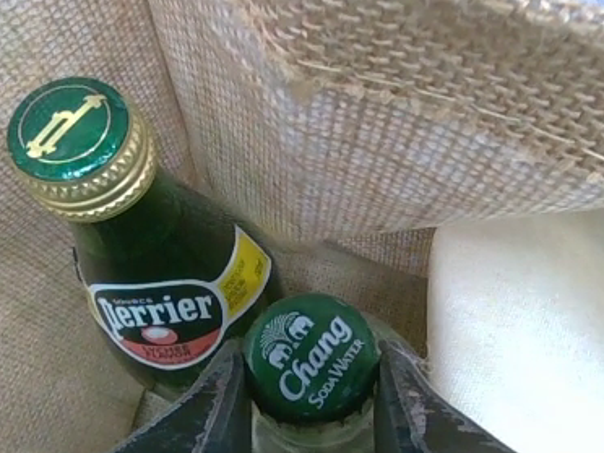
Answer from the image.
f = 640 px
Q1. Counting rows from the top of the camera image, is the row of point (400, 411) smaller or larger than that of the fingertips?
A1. larger

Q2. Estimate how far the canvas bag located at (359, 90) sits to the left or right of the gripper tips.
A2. right by 0.7 centimetres

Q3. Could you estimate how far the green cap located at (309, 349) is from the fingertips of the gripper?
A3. 3.0 centimetres

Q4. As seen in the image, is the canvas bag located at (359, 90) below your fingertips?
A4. no

